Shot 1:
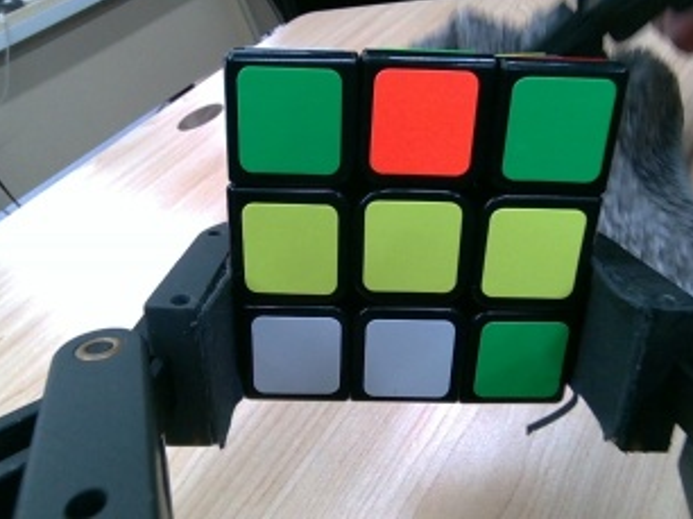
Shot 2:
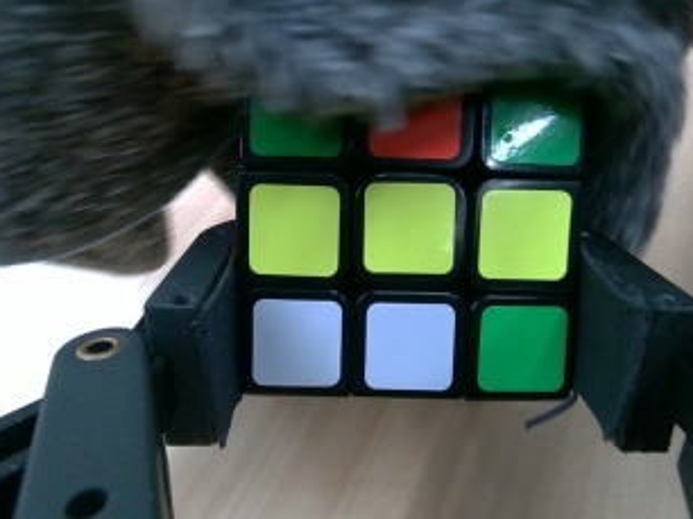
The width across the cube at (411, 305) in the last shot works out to 2.3 inches.
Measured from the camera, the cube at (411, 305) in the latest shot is 3.4 inches away.
